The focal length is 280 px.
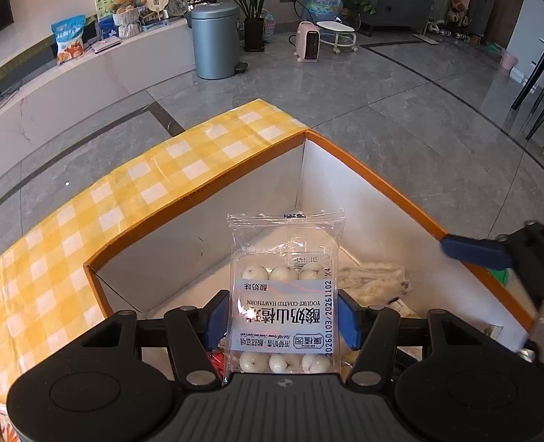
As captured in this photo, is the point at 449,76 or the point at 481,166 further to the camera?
the point at 449,76

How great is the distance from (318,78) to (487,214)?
105.9 cm

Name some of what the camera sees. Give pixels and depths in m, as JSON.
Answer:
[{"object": "orange-rimmed box", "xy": [378, 183], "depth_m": 0.216}, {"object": "yogurt-coated hawthorn packet", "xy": [283, 294], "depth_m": 0.134}]

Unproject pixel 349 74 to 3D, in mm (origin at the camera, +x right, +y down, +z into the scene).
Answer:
(434, -838, 1414)

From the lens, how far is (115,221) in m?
0.304

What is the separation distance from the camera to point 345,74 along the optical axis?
4.654 feet

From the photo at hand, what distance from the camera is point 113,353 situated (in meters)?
0.063

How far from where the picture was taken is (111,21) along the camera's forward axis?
1027mm

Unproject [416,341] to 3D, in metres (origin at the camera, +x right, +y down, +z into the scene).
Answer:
(0.051, 0.043, 0.085)

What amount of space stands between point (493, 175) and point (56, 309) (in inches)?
59.20

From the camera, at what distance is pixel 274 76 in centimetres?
134.9

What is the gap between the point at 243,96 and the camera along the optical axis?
1214 mm

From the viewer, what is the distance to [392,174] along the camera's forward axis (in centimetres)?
95.2

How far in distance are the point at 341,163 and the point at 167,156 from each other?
248 millimetres

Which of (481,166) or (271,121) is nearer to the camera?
(271,121)

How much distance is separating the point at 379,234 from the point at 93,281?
0.761 ft

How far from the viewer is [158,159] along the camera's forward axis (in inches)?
14.39

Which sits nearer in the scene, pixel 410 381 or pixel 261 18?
pixel 410 381
